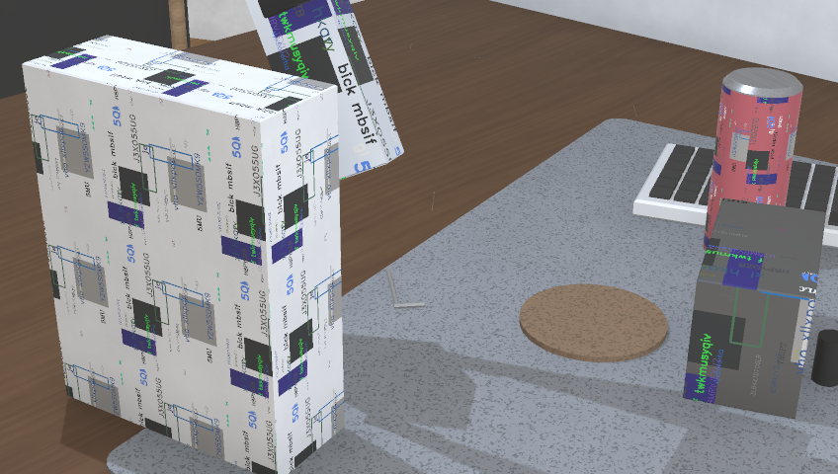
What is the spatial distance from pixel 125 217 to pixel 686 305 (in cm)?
38.6

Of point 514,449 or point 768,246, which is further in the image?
point 768,246

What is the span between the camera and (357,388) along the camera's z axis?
0.736 metres

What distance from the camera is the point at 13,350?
0.776m

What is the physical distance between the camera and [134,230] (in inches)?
25.14

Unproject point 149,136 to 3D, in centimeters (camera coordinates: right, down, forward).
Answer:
(-13.2, -4.9, 60.7)

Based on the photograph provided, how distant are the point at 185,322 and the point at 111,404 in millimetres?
96

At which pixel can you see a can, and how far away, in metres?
[754,139], 0.835 metres

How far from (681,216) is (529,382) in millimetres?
262

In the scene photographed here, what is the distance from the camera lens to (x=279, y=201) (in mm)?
592

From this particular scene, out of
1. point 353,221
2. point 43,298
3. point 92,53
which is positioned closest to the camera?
point 92,53

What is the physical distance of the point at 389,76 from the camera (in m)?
1.264

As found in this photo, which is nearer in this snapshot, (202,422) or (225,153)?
(225,153)

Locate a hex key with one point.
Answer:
(395,296)

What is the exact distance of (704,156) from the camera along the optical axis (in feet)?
3.373

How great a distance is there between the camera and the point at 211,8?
4428 millimetres

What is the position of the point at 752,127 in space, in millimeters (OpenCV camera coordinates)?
(224, -73, 832)

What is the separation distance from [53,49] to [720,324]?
5.663 feet

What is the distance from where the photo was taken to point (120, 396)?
69.8 centimetres
